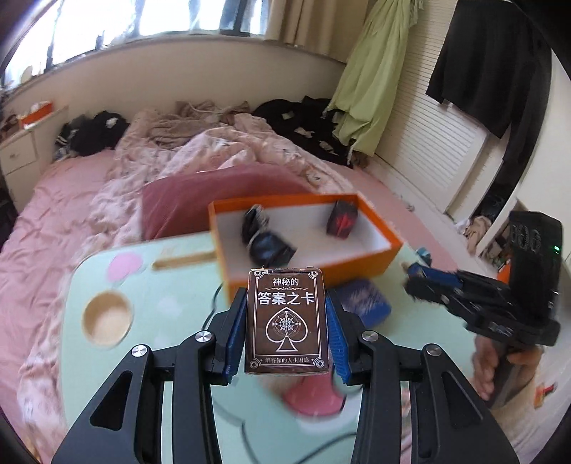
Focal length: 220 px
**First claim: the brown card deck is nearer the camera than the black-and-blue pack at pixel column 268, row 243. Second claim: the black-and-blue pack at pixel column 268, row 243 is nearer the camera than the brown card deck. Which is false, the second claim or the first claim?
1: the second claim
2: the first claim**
1

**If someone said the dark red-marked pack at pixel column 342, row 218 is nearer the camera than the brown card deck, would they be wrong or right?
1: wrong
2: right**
1

